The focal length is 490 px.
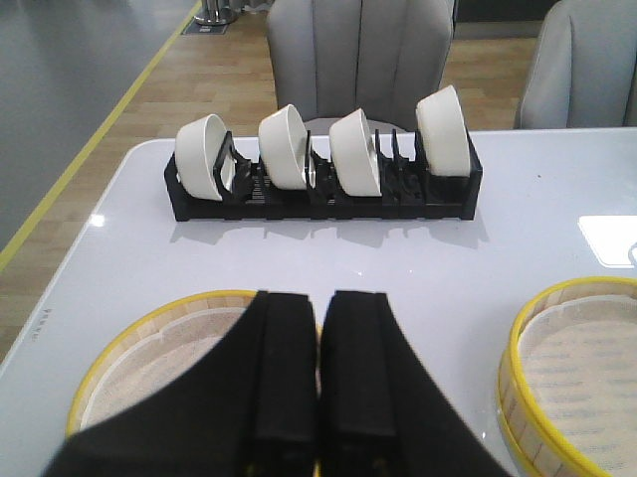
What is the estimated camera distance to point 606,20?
2.967 feet

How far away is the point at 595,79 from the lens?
0.933 metres

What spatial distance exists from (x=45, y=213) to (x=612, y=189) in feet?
6.732

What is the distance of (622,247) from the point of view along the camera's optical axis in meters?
0.598

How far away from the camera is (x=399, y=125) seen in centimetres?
143.2

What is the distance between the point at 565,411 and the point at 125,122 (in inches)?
104.15

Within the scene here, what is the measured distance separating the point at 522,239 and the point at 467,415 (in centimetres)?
26.3

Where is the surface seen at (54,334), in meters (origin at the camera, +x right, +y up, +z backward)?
(-0.282, -0.126, -0.524)

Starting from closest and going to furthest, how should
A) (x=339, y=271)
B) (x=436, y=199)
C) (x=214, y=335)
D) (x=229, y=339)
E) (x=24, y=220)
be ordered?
1. (x=229, y=339)
2. (x=214, y=335)
3. (x=339, y=271)
4. (x=436, y=199)
5. (x=24, y=220)

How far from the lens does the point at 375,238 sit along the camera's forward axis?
0.626 metres

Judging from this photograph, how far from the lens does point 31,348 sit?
511 mm

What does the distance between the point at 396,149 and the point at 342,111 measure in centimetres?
83.2

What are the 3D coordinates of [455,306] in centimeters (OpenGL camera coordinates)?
(14.9, -9.9, -53.7)

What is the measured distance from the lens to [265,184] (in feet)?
2.238

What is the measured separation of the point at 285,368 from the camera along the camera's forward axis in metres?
0.085

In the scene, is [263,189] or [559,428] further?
[263,189]

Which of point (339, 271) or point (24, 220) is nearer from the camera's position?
point (339, 271)

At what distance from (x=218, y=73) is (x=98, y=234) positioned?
268.1cm

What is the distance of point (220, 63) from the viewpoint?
10.722 ft

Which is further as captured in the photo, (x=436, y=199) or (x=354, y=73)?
(x=354, y=73)

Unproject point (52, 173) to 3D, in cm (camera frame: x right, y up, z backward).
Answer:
(-121.0, 19.5, -222.9)

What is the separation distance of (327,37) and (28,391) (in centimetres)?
118.1

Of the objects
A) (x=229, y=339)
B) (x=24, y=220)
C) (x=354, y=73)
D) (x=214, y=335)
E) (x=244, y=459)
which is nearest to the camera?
(x=244, y=459)
